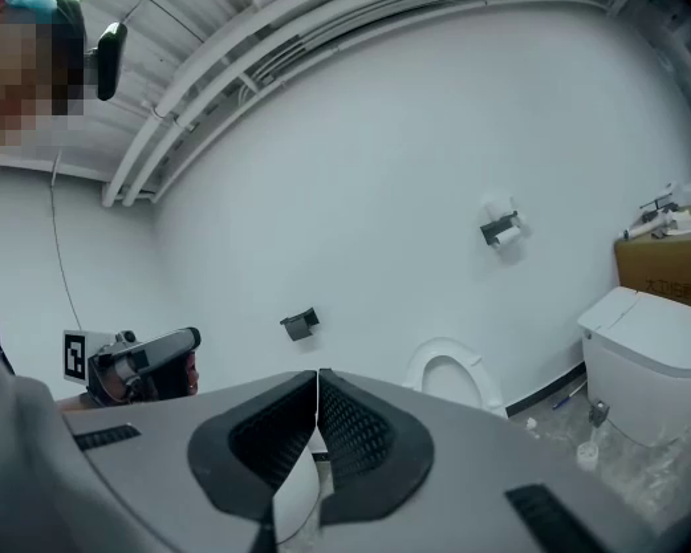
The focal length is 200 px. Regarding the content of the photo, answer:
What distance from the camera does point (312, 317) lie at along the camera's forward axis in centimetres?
110.7

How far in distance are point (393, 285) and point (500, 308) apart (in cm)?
56.4

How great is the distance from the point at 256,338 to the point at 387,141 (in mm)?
1446

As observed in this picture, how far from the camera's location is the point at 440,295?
0.958m

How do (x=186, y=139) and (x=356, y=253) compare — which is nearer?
(x=356, y=253)

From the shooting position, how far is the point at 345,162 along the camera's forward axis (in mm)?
1007

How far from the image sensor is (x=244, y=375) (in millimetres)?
1293

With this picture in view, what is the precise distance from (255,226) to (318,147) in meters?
0.624

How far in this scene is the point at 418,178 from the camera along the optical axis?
0.933 meters

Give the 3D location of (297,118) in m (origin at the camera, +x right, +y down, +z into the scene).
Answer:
(-0.279, -1.010, 1.044)

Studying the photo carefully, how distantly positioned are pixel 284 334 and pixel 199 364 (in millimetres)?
1015

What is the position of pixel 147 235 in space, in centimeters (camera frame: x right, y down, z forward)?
(-184.8, -38.2, 133.2)

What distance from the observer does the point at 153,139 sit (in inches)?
37.40

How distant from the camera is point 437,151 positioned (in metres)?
0.894

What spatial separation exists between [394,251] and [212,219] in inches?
50.74

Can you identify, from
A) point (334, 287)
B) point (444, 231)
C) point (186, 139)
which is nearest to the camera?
point (444, 231)

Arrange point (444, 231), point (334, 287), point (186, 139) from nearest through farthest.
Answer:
point (444, 231), point (334, 287), point (186, 139)

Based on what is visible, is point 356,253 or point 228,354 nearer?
point 356,253

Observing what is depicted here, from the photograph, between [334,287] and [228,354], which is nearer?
[334,287]

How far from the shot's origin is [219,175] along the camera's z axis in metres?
1.219

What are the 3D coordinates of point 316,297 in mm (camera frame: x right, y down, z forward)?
(-162, 120, 1109)

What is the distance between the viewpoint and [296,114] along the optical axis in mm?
1044

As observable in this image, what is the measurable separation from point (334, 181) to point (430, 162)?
510mm
